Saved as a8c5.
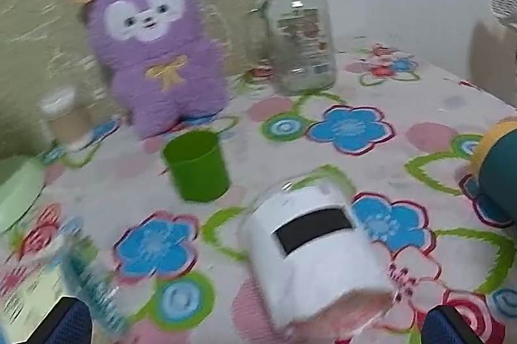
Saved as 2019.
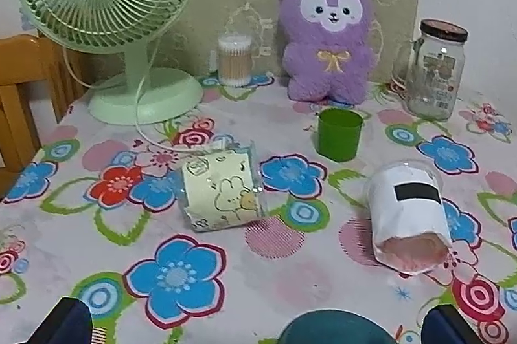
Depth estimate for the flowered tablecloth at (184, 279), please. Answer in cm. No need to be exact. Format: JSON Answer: {"value_cm": 32}
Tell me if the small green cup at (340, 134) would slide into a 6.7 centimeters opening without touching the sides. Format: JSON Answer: {"value": true}
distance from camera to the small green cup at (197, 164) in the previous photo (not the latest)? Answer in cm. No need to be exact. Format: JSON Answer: {"value_cm": 32}
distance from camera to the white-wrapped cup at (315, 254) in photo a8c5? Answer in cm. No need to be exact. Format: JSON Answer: {"value_cm": 19}
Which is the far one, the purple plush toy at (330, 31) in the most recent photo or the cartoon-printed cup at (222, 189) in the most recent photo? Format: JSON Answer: {"value": "purple plush toy"}
